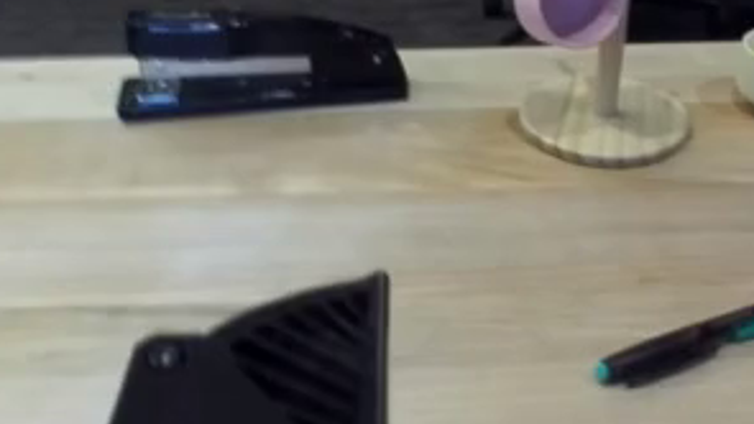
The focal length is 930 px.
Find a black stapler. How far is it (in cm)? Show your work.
Location: (226, 62)
Edges: (142, 67), (401, 59)
Size in the image = √((401 - 142)² + (67 - 59)²) = 259 px
True size ≈ 16.3 cm
Depth = focal length × true size / size in the image = 930 × 16.3 / 259 = 58.5 cm
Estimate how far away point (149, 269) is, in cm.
46.7
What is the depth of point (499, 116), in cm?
58.3
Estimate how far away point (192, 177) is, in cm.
53.3
